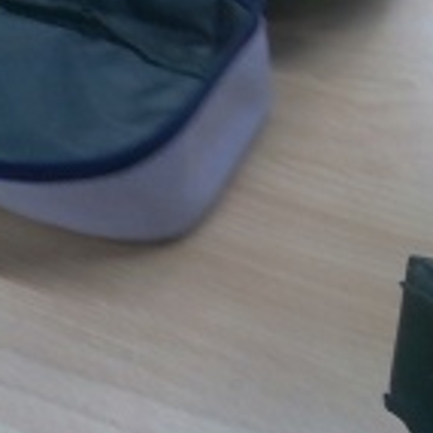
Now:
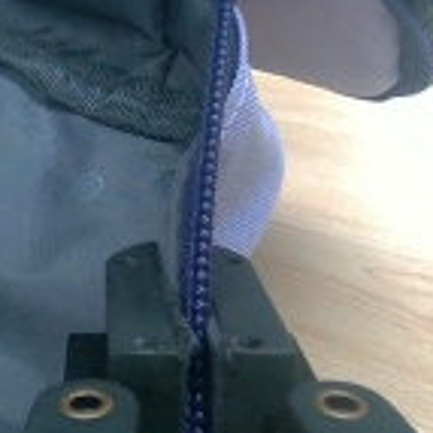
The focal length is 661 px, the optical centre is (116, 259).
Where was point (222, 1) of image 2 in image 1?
moved
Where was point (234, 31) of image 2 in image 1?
moved
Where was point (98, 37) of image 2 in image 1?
moved
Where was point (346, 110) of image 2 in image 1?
out of view
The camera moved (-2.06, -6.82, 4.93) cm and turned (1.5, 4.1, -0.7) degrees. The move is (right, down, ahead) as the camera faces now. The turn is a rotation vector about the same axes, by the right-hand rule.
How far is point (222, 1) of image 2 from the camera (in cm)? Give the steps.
Match in image 1: it moved, so can't triangulate
Estimated depth ~ 9.6 cm
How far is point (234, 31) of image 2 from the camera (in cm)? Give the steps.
Match in image 1: it moved, so can't triangulate
Estimated depth ~ 9.5 cm
